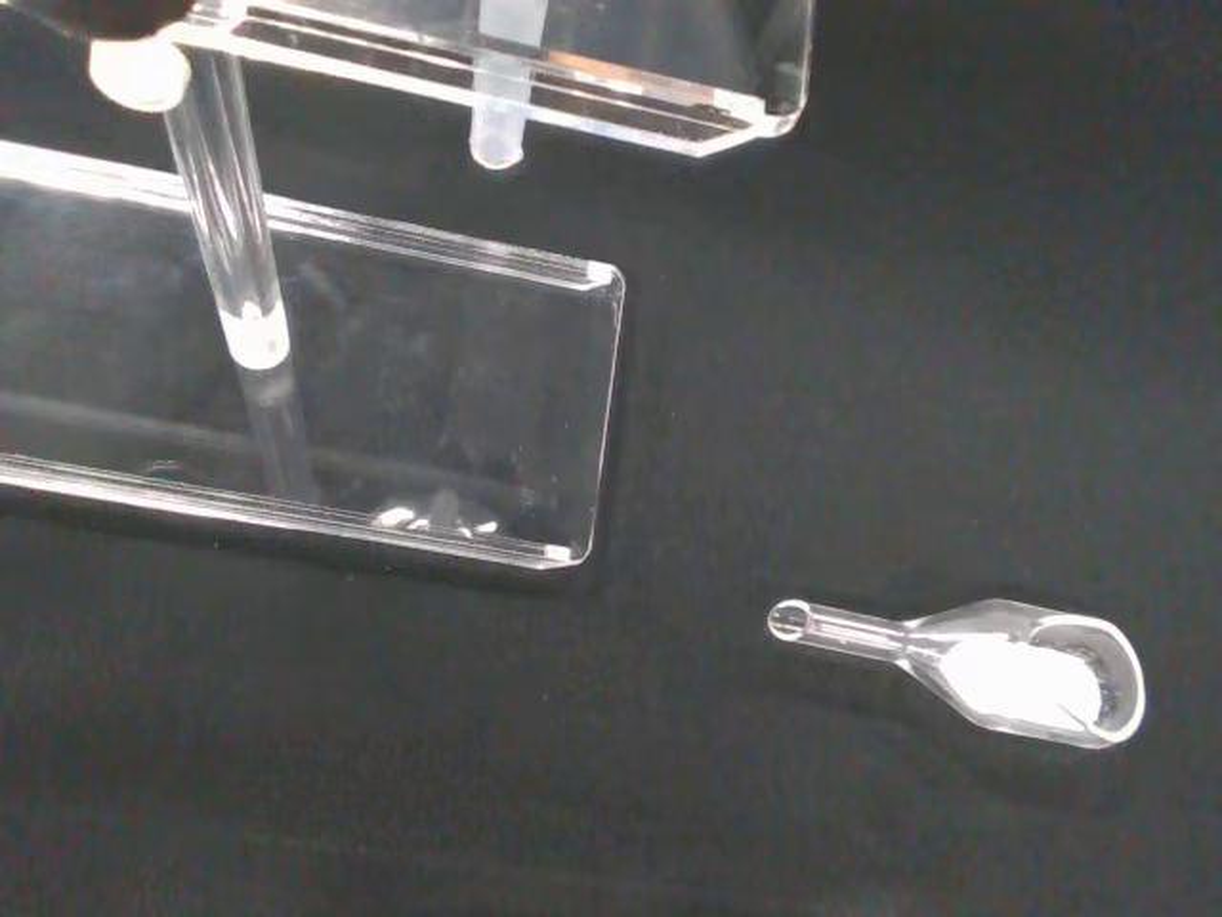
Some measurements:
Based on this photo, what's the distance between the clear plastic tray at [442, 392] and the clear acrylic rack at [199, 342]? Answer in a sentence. The actual distance between the clear plastic tray at [442, 392] and the clear acrylic rack at [199, 342] is close to 6.8 cm.
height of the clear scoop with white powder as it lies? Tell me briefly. The clear scoop with white powder stands 1.8 cm high.
